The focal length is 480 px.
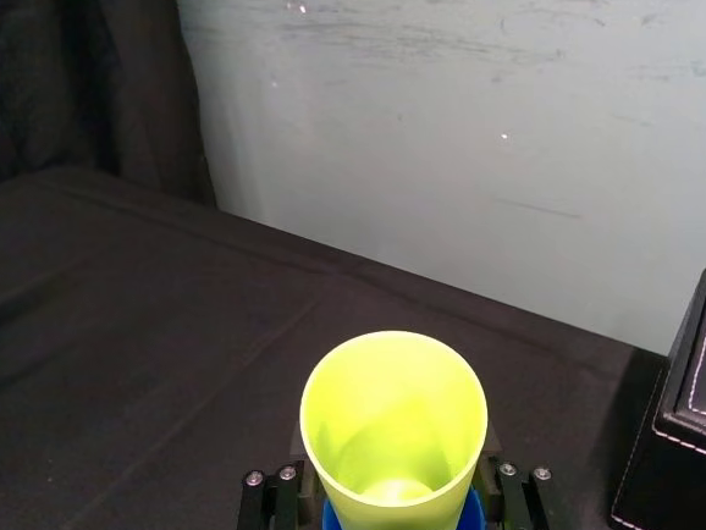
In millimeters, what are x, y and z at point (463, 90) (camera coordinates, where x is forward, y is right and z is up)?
(608, 139, 219)

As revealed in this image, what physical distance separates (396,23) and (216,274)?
1.300 feet

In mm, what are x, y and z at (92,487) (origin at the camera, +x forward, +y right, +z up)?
(296, -163, -139)

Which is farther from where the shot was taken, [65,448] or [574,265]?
[574,265]

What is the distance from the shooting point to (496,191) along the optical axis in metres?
0.65

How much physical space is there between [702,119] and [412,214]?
39.1cm

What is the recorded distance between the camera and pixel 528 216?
2.097 feet

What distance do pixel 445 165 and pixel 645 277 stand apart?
0.969 ft

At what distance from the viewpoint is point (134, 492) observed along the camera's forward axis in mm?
291

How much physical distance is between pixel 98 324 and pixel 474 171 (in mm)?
487

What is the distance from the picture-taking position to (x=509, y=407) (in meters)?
0.32

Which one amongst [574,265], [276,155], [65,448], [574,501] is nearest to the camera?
[574,501]

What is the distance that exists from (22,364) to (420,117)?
53.7cm

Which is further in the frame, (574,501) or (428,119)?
(428,119)

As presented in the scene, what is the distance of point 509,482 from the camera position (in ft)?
0.48

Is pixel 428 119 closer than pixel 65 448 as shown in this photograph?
No

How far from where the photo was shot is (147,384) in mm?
366

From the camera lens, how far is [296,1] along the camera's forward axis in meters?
0.70

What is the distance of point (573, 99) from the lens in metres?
0.53

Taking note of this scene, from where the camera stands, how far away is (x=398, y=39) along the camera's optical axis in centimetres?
62.9

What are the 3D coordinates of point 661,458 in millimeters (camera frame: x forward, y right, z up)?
(205, 136, -86)

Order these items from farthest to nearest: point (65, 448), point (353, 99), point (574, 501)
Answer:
point (353, 99)
point (65, 448)
point (574, 501)

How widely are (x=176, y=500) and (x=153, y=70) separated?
0.67m
